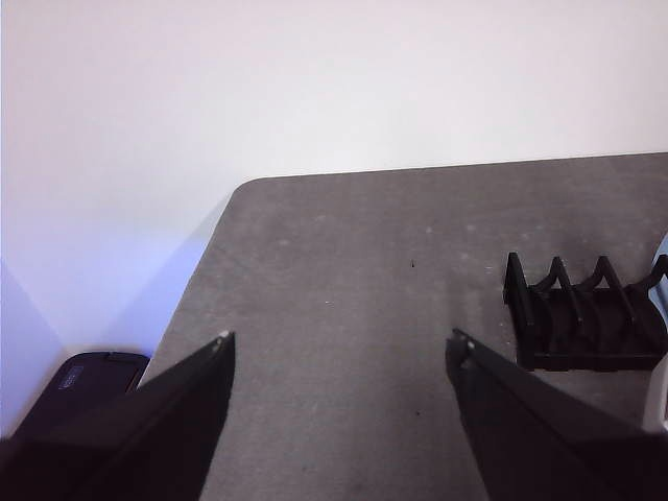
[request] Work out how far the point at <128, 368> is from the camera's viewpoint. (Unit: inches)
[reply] 48
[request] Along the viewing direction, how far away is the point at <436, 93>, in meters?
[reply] 0.84
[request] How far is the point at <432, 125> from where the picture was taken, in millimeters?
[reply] 874
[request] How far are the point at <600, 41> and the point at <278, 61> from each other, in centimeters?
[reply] 52
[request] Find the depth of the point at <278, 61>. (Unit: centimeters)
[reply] 82
